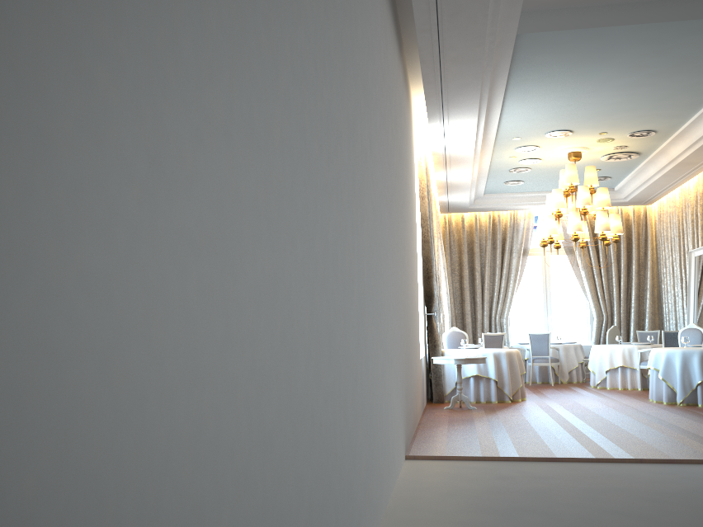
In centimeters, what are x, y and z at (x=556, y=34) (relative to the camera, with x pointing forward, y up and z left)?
(794, 247, -221)

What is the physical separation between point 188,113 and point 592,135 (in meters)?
11.7

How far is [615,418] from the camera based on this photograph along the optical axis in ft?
31.4

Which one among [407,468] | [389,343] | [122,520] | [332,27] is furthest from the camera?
[407,468]

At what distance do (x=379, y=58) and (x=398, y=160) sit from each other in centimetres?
177

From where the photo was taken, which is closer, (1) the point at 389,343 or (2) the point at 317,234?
(2) the point at 317,234

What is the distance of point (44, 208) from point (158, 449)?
51 cm

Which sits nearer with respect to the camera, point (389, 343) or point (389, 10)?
point (389, 343)

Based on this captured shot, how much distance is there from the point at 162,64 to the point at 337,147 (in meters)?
2.03

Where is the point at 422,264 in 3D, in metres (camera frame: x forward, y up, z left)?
(11.88, -0.01, -1.14)

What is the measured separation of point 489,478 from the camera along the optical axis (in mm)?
5959

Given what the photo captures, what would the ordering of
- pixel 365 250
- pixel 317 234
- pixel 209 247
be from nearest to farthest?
pixel 209 247 < pixel 317 234 < pixel 365 250

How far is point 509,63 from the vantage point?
862cm

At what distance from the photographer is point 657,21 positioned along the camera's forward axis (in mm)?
7710

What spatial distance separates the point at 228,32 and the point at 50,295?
3.22 ft

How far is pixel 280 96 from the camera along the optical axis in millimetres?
2209

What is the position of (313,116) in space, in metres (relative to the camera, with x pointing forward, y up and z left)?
(2.76, 0.56, 0.14)

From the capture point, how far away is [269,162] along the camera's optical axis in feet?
6.73

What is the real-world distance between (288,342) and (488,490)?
3.81 metres

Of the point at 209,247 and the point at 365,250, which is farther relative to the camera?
the point at 365,250

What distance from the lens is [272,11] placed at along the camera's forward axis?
2.14 metres

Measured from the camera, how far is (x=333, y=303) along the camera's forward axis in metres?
3.08

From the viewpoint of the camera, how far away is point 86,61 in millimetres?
1018
